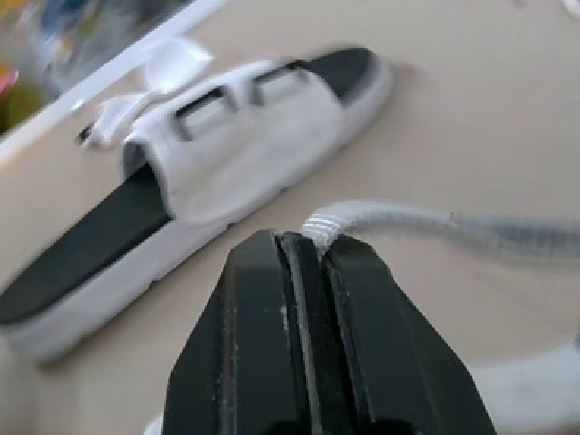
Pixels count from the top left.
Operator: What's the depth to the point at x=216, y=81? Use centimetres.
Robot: roughly 29.1 centimetres
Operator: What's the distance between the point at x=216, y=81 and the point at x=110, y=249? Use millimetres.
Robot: roughly 104 millimetres
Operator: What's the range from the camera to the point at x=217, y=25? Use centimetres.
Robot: roughly 56.0 centimetres
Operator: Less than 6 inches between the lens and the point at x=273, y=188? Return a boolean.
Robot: false
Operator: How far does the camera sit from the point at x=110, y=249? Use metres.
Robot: roughly 0.295 metres
